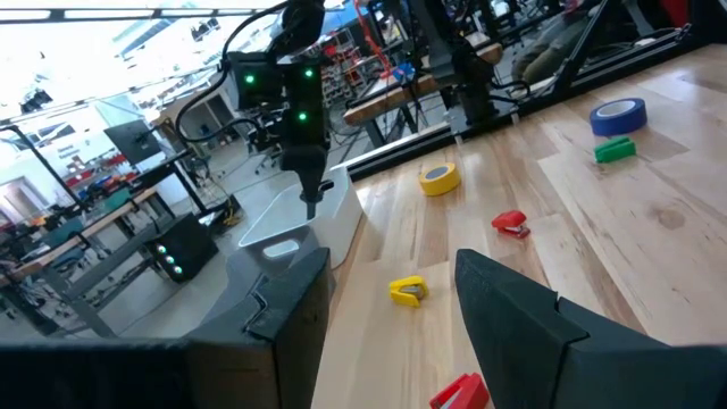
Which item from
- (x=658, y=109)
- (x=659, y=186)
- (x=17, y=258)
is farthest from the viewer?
(x=17, y=258)

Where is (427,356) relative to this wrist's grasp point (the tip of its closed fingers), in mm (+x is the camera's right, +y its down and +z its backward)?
(43, 107, -205)

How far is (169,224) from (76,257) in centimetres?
73.8

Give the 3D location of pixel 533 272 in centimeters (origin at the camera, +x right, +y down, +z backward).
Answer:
(15.5, 5.9, -34.1)

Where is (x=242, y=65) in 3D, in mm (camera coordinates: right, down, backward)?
(-166, -192, -490)

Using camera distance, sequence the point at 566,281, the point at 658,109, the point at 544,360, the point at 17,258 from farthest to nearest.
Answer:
1. the point at 17,258
2. the point at 658,109
3. the point at 566,281
4. the point at 544,360

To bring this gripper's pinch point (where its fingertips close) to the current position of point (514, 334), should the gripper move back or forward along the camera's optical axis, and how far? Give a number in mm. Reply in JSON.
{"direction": "back", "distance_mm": 35}

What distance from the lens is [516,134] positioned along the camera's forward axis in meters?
0.634

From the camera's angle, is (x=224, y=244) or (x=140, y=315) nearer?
(x=140, y=315)

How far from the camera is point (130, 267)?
3.544m

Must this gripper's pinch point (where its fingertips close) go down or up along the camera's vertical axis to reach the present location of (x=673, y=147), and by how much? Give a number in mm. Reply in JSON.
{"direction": "up", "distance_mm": 87}

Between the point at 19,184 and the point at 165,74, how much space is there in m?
2.088

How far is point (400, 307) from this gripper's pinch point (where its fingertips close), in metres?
0.291

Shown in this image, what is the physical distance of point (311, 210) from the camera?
1.984ft

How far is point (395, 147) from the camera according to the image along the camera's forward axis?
2.678 ft

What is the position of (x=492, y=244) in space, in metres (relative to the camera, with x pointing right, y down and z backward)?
(0.139, 0.040, -0.404)

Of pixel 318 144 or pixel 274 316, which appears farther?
pixel 318 144

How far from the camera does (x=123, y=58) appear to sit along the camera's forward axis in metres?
4.268

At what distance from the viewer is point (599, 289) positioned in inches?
11.52

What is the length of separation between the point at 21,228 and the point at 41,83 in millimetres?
1610

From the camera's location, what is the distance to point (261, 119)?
53.5 cm

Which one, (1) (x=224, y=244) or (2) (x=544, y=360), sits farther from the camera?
(1) (x=224, y=244)

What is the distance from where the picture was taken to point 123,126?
3.571 m

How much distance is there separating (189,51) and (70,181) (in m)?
2.222

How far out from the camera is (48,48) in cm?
365.5

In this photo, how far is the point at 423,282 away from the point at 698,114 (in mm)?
392

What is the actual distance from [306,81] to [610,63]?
1.819ft
